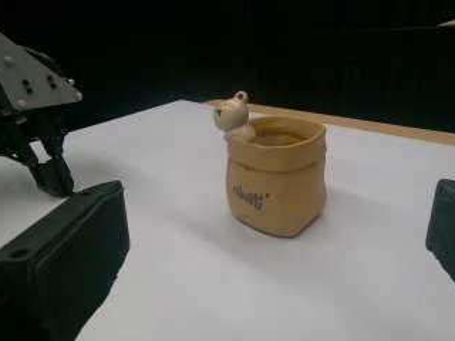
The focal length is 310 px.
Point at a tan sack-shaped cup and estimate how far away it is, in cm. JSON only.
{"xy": [275, 176], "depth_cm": 22.1}
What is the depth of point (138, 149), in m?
0.46
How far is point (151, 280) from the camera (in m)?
0.22
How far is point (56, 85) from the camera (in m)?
0.29
